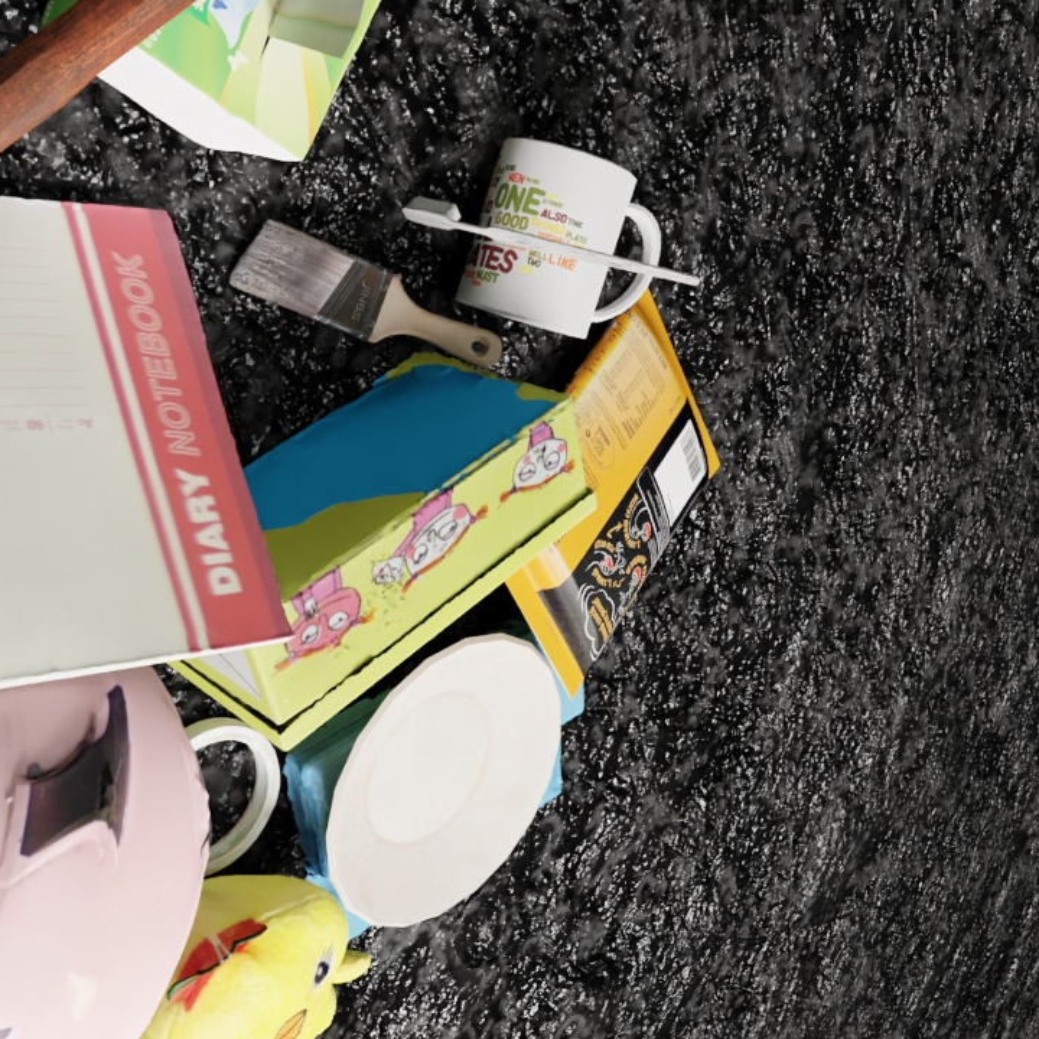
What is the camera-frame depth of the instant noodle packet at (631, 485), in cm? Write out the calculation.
Opposite edges: (649, 295), (570, 688)
Actual size parallel to the image plane ≈ 25.2 cm
Size in pixels = √((649 − 570)² + (688 − 295)²) = 401 px
Focal length ≈ 1320 px
Distance = focal length × actual size ÷ size in pixels = 1320 × 25.2 ÷ 401 = 83.0 cm
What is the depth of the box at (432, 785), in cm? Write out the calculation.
Opposite edges: (307, 878), (583, 696)
Actual size parallel to the image plane ≈ 21.3 cm
Size in pixels = √((583 − 307)² + (878 − 696)²) = 331 px
Distance = focal length × actual size ÷ size in pixels = 1320 × 21.3 ÷ 331 = 84.9 cm
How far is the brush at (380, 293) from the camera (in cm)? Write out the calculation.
Opposite edges: (243, 252), (500, 356)
Actual size parallel to the image plane ≈ 14.1 cm
Size in pixels = √((500 − 243)² + (356 − 252)²) = 277 px
Distance = focal length × actual size ÷ size in pixels = 1320 × 14.1 ÷ 277 = 67.2 cm
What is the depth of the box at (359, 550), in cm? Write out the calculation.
Opposite edges: (188, 681), (557, 391)
Actual size parallel to the image plane ≈ 23.9 cm
Size in pixels = √((557 − 188)² + (681 − 391)²) = 469 px
Distance = focal length × actual size ÷ size in pixels = 1320 × 23.9 ÷ 469 = 67.3 cm
